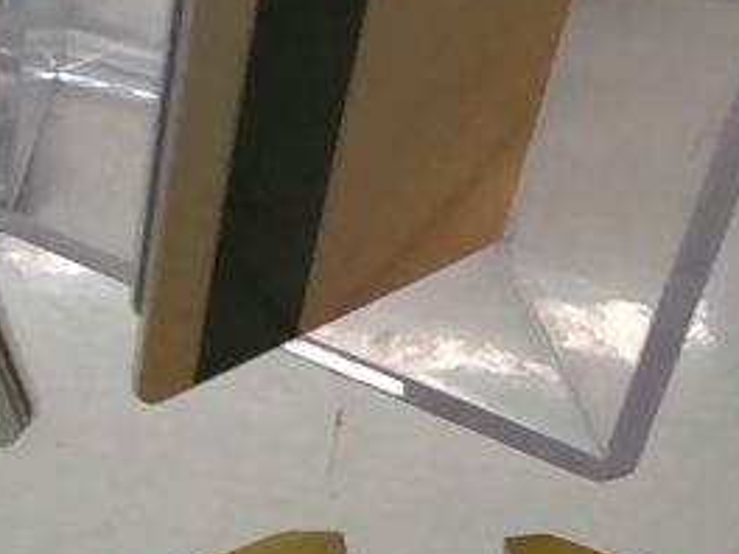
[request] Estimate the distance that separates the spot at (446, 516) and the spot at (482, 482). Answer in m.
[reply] A straight line from the spot at (446, 516) to the spot at (482, 482) would be 0.010m long.
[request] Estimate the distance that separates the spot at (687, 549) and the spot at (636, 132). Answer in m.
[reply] A straight line from the spot at (687, 549) to the spot at (636, 132) would be 0.072m long.
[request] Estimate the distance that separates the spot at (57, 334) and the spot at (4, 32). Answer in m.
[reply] A straight line from the spot at (57, 334) to the spot at (4, 32) would be 0.051m long.
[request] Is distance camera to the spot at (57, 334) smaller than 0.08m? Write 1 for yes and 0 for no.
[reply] 0
